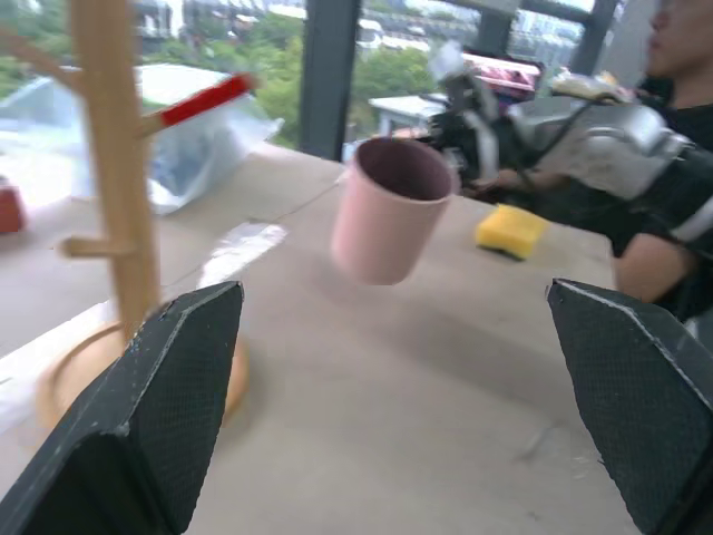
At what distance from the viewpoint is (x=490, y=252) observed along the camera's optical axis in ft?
1.685

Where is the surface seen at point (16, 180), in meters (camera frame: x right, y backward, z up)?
(-0.356, -0.458, 0.094)

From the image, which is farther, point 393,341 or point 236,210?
point 236,210

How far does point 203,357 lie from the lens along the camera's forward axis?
7.7cm

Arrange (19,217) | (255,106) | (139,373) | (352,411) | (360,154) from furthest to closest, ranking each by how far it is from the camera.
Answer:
(255,106) → (19,217) → (360,154) → (352,411) → (139,373)

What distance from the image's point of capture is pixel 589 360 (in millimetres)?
84

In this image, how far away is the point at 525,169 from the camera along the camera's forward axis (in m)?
0.394

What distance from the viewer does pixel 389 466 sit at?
0.256 metres

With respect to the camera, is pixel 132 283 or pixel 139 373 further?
pixel 132 283

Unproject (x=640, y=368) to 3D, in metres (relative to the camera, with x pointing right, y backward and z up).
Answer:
(0.046, -0.070, -0.016)

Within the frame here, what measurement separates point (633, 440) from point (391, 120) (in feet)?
4.107

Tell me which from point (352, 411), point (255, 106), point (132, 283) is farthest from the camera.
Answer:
point (255, 106)

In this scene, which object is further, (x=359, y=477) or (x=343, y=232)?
(x=343, y=232)

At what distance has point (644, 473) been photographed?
2.68 inches

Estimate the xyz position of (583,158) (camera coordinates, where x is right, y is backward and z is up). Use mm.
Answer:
(190, -365, 92)

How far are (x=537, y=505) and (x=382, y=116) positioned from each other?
45.28 inches

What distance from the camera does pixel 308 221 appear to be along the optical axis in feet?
1.703

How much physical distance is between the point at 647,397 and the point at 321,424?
23.0cm

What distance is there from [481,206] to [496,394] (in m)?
0.366

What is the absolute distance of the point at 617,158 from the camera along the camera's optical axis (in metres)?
0.352

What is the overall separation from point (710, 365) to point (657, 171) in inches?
13.89

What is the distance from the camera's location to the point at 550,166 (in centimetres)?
38.0

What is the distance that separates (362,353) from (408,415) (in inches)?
2.40
